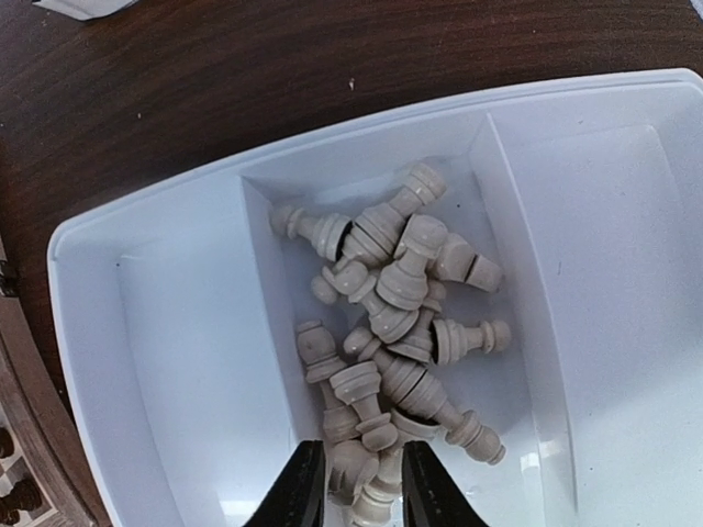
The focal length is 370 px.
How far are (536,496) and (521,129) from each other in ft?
0.468

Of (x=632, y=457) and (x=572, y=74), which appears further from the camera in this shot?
(x=572, y=74)

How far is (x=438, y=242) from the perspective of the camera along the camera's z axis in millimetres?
113

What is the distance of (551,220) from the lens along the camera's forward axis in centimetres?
13.0

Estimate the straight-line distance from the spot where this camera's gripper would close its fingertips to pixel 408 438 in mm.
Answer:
23

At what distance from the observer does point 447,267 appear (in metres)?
0.117

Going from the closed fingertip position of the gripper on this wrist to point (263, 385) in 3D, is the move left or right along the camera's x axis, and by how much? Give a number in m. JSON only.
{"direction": "left", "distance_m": 0.037}

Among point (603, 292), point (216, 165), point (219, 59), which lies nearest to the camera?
point (216, 165)

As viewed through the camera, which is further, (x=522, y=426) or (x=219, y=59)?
(x=219, y=59)

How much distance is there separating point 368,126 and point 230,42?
110 mm

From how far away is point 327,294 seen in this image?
0.123 meters

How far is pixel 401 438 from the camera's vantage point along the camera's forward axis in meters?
0.109

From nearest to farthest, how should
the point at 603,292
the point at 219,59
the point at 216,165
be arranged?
the point at 216,165, the point at 603,292, the point at 219,59

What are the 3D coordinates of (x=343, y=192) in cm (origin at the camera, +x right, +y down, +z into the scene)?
(-0.5, -2.5, 13.4)

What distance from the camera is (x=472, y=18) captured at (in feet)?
0.481

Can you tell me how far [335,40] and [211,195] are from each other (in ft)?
0.310

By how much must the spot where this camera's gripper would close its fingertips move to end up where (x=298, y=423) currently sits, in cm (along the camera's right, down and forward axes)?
(-1.9, -0.6, 1.1)

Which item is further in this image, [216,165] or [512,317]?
[512,317]

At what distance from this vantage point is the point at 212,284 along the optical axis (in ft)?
0.454

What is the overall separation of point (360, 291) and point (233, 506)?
10.9 centimetres

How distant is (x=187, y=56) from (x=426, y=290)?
0.162m

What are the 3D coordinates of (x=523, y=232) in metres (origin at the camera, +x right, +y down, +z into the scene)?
(0.049, -0.008, 0.102)

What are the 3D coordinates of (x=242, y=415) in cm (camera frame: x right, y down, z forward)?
(-4.5, 6.0, 13.2)

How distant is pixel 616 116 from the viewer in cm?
11.7

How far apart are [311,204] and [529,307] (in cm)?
8.4

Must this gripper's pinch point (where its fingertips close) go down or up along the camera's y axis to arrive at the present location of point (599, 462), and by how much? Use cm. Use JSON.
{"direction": "down", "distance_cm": 2.9}

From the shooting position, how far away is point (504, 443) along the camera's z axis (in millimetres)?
122
